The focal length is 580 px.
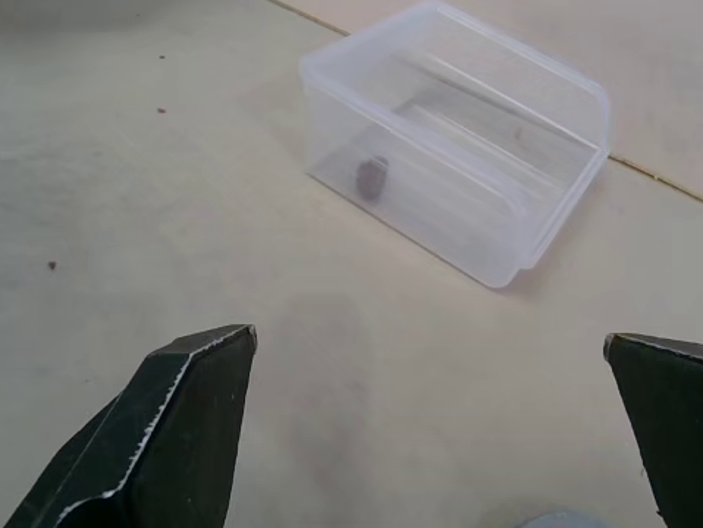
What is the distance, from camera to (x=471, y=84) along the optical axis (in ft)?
0.917

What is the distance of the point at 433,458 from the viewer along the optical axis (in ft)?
0.522

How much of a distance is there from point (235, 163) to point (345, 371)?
0.326 ft

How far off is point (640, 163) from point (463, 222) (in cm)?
15.5

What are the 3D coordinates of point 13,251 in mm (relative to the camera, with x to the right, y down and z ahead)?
(-101, -4, 177)

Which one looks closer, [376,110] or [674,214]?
[376,110]

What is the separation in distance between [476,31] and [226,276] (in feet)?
0.521

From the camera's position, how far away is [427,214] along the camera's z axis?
20.9cm

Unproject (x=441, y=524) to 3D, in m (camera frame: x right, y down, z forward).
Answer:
(0.023, 0.068, 0.147)

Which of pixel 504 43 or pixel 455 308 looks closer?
pixel 455 308

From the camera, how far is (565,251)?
235mm

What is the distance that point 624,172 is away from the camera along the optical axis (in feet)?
0.943

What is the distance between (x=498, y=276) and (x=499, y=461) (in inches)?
2.75

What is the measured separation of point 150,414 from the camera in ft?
0.221

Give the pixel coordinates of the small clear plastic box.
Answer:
[455,137]

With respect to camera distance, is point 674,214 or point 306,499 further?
point 674,214

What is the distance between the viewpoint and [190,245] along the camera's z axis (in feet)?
0.636

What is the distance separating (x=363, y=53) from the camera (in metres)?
0.219
